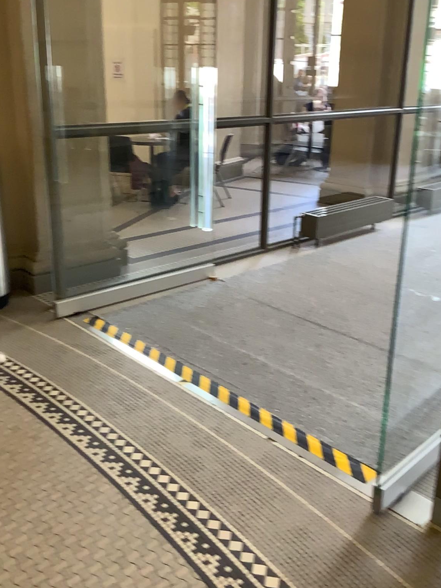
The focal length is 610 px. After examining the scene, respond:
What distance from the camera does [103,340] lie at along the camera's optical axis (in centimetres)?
361

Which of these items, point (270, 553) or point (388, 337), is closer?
point (270, 553)

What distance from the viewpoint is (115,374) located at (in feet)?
10.6

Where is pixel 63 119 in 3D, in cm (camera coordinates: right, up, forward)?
(-107, 119, 413)

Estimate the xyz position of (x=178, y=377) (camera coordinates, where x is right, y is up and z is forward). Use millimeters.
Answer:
(-217, -432, 3199)

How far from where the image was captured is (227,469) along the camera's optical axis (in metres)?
2.50

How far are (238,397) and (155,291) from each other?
5.41ft

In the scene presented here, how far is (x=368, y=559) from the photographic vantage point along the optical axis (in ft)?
6.78

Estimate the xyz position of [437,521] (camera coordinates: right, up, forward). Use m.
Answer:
(0.76, -0.79, 2.19)

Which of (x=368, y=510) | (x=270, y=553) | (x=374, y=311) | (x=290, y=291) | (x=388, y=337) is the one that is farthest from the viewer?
(x=290, y=291)

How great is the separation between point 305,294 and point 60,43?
7.84ft

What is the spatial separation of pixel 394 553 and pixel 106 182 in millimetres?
3558

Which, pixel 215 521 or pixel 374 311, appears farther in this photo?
pixel 374 311

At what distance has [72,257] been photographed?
4.58 metres

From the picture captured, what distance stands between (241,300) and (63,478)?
2126mm

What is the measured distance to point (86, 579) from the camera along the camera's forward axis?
77.4 inches

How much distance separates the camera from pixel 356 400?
3022mm

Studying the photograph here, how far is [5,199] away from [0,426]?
2.05m

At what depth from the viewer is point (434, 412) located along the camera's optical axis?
2.89m

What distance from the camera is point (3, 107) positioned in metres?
4.08

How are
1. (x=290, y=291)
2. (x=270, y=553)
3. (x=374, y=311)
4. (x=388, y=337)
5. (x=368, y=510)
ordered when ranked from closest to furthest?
1. (x=270, y=553)
2. (x=368, y=510)
3. (x=388, y=337)
4. (x=374, y=311)
5. (x=290, y=291)

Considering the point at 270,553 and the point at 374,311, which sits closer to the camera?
the point at 270,553

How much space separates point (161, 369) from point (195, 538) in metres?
1.25
